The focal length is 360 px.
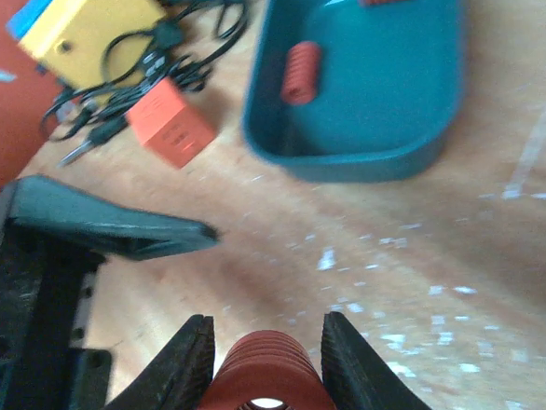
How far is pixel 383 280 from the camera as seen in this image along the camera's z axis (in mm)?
272

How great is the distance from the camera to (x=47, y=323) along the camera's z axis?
0.489 feet

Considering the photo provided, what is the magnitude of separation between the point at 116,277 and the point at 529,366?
0.365 metres

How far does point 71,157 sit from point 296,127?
0.332 meters

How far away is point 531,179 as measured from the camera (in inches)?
10.12

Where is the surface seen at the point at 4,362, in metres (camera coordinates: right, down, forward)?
(-0.100, 0.059, 0.131)

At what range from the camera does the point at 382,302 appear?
0.876 ft

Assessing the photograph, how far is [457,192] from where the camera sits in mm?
275

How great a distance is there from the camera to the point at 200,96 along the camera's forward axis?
1.436 feet

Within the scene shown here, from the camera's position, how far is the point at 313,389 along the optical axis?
82 millimetres

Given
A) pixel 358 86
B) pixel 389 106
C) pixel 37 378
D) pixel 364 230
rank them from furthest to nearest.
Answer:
pixel 358 86, pixel 389 106, pixel 364 230, pixel 37 378

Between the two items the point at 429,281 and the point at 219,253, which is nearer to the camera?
the point at 429,281

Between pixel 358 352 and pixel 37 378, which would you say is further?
pixel 37 378

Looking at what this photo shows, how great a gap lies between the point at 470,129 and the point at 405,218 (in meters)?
0.089

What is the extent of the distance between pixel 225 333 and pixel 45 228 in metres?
0.204

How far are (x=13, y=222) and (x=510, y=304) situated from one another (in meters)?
0.279

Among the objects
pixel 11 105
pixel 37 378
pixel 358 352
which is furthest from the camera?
pixel 11 105

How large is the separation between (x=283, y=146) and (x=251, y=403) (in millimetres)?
273

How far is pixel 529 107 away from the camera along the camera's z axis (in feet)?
0.904

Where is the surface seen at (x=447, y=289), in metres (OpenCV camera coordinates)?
(0.122, 0.059, 0.253)

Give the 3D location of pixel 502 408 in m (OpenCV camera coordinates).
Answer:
(0.138, 0.122, 0.217)

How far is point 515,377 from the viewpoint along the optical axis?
0.722 ft

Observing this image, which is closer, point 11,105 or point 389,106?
point 389,106
